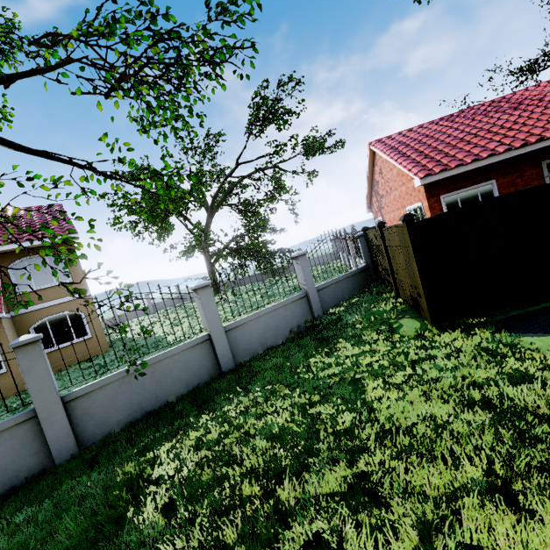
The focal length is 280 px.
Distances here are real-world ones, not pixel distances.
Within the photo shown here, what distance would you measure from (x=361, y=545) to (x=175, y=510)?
231 cm

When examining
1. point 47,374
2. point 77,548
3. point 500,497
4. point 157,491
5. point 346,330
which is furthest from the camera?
point 346,330

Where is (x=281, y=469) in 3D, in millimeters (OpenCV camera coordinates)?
(78, 2511, 3615)

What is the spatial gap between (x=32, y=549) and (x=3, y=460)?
2.55 m

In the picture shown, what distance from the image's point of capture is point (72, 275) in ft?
46.7

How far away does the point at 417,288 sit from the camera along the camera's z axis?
6927 millimetres

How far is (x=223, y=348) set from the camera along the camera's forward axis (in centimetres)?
758

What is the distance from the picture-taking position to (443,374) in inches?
185

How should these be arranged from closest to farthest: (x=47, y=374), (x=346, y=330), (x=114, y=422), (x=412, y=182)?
(x=47, y=374) < (x=114, y=422) < (x=346, y=330) < (x=412, y=182)

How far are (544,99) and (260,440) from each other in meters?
17.9

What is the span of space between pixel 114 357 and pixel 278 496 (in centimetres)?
1143

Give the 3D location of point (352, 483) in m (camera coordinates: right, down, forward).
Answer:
(0.87, 2.35, 3.17)

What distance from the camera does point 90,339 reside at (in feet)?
47.2

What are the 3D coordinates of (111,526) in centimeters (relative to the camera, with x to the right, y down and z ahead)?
(-197, 304, 337)

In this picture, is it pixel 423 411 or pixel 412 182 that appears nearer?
pixel 423 411

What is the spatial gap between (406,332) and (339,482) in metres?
4.33

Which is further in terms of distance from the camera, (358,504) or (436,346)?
(436,346)

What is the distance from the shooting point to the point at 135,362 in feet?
16.9

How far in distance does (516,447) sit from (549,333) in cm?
316

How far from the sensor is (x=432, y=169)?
1079 cm

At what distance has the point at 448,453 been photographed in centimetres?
319

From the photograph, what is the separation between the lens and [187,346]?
23.4ft
